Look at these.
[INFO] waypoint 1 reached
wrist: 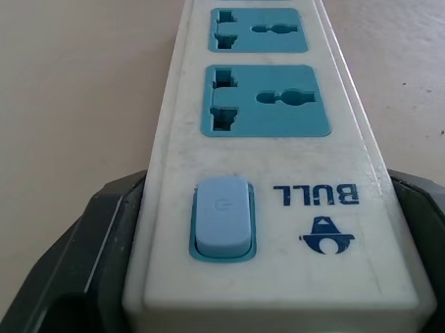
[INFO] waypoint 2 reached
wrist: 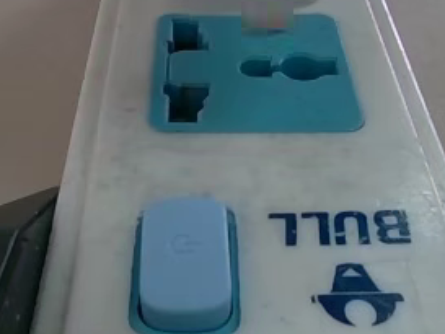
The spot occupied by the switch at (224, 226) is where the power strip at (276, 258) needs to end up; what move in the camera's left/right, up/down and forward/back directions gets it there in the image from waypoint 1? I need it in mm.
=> Left 10mm, up 6mm, forward 2mm
